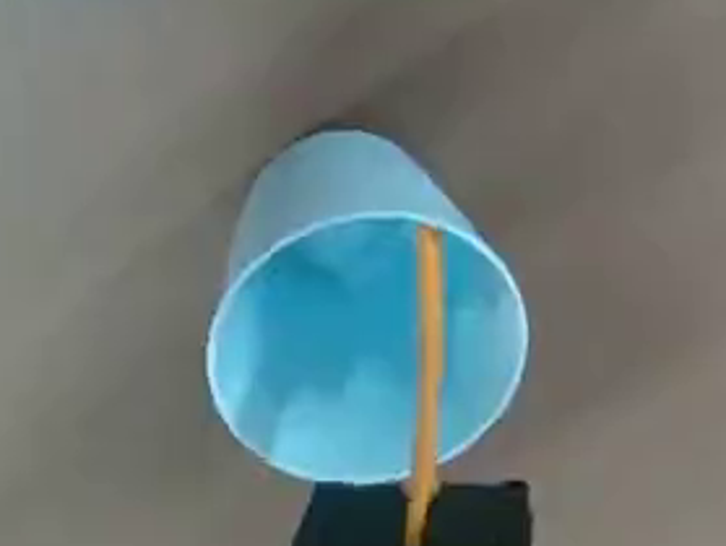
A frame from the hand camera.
What is the Euclidean distance between the blue cup located at (365, 341) and the spot at pixel (209, 258) in cm? A rough figure will do.
Answer: About 6 cm
Estimate how far from the lens the blue cup located at (365, 341) is. Give it in cm. A rough figure will do.
Answer: About 30 cm
I'm trying to tell which is farther from the camera, the spot at pixel (248, 542) or the spot at pixel (209, 258).
Answer: The spot at pixel (248, 542)
what is distance between the spot at pixel (248, 542) and the spot at pixel (446, 518)
Give it in cm. A rough figure will do.
Answer: About 25 cm
